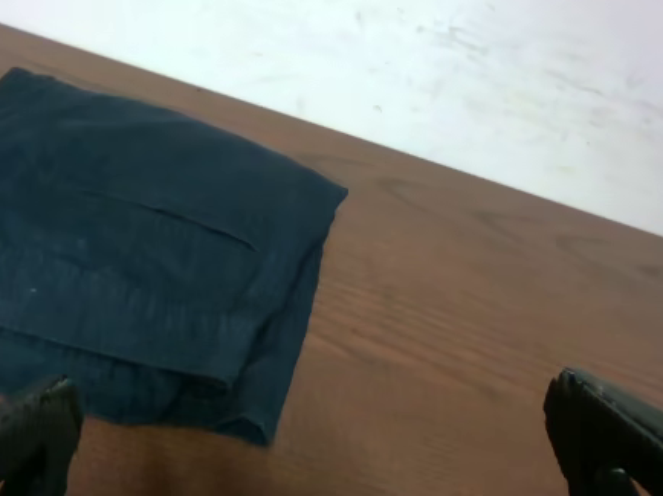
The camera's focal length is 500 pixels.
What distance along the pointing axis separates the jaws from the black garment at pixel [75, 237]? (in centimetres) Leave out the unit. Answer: 16.9
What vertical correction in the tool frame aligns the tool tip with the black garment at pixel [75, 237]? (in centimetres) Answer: down by 5.5
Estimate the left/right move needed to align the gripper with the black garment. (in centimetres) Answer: left by 13.1
